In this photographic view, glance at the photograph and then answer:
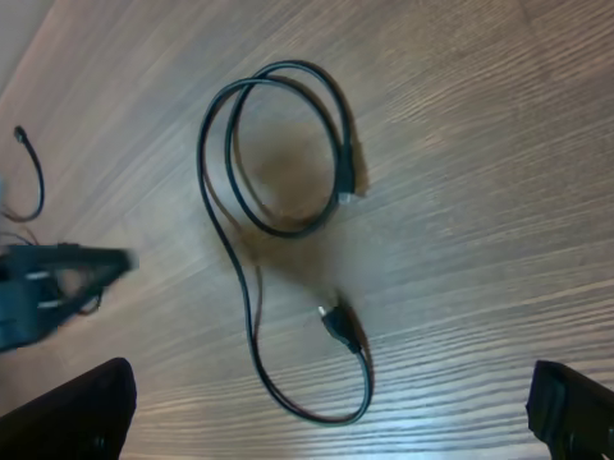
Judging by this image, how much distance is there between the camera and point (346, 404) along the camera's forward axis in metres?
0.378

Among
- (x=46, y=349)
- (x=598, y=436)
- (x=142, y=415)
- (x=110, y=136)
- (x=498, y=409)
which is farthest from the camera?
(x=46, y=349)

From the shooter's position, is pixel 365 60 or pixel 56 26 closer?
pixel 365 60

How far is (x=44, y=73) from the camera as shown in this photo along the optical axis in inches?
22.70

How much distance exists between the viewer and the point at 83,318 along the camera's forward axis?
0.639 meters

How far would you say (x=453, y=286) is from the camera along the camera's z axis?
298mm

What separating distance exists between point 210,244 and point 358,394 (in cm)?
21.2

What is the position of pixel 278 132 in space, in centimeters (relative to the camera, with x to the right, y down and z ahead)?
(-2.4, -8.6, 36.7)

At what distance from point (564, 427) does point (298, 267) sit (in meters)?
0.306

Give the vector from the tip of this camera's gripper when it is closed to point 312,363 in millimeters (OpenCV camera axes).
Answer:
(-1, 91, 297)

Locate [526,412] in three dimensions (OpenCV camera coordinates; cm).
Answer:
(15.7, 13.0, 28.3)

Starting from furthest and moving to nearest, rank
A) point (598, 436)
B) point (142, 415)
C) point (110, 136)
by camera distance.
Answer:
point (142, 415) → point (110, 136) → point (598, 436)

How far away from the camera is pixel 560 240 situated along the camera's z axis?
0.824ft

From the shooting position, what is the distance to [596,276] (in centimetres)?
24.2

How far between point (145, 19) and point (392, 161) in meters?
0.315

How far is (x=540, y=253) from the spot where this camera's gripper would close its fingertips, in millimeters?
221

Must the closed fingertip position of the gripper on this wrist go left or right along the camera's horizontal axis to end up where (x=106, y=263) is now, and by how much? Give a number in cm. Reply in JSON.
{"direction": "left", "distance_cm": 15.4}

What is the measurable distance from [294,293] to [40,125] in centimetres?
47.1

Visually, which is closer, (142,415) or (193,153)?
(193,153)

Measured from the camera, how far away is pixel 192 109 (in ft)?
1.392

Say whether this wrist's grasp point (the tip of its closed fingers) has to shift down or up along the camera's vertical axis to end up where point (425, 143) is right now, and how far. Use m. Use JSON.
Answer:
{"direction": "up", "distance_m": 0.097}

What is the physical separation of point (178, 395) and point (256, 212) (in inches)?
11.14

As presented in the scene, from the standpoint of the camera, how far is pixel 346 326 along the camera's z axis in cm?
35.6

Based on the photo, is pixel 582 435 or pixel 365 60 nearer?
pixel 582 435

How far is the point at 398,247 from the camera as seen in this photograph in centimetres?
31.8

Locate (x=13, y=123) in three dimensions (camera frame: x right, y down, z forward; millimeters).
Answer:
(-438, -160, 653)

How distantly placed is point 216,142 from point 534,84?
0.930ft
